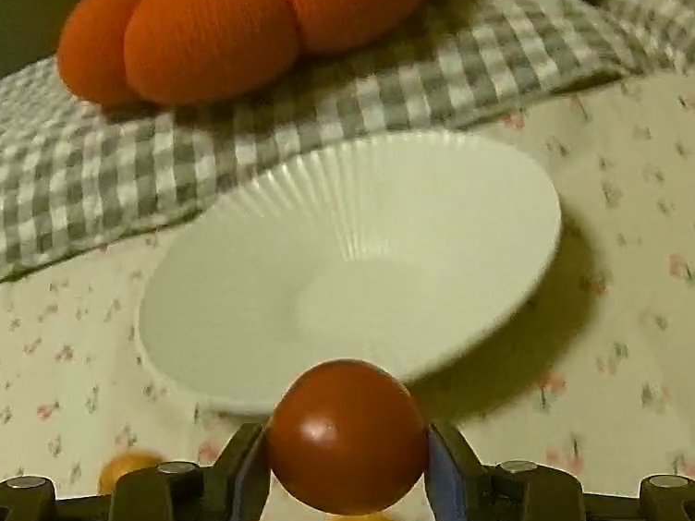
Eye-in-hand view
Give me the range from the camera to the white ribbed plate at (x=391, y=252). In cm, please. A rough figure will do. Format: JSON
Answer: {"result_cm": 37}
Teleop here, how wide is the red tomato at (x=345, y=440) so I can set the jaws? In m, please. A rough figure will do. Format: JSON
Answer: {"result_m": 0.03}
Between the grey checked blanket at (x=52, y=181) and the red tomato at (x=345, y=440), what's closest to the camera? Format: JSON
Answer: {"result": "red tomato"}
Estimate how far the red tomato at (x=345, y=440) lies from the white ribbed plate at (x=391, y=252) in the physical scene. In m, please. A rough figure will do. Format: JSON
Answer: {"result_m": 0.25}
